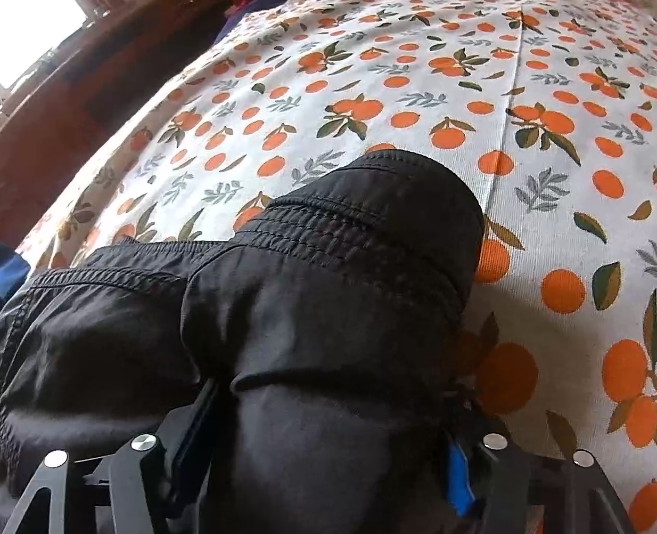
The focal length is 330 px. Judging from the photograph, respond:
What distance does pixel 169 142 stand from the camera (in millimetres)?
304

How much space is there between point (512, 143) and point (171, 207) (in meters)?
0.247

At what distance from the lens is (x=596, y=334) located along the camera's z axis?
3.72 inches

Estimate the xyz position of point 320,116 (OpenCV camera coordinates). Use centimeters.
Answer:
(-0.5, -11.7, 23.5)

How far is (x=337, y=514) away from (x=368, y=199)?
0.290 ft

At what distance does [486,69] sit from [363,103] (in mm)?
113

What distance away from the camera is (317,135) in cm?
22.2

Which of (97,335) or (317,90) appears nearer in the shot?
(97,335)

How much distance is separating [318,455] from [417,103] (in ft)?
0.734

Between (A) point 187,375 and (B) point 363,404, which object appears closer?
(B) point 363,404

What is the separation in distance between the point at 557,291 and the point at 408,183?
0.078 m

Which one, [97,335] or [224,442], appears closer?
[224,442]

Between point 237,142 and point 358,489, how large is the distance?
0.264 m

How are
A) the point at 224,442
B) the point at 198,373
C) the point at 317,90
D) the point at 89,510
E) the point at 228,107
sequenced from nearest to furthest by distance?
the point at 89,510
the point at 224,442
the point at 198,373
the point at 317,90
the point at 228,107

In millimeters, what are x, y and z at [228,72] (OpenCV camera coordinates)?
(-125, -251, 352)

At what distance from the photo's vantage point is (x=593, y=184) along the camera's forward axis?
12.8 cm

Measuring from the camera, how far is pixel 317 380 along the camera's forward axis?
3.30 inches

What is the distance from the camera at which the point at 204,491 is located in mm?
73

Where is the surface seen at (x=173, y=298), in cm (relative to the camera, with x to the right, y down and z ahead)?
(-6.5, 1.2, 12.7)

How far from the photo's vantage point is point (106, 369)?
11.3 cm

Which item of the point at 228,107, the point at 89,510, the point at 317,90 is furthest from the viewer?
the point at 228,107

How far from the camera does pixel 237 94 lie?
31.0 cm

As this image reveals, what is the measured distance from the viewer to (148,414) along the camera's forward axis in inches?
4.35
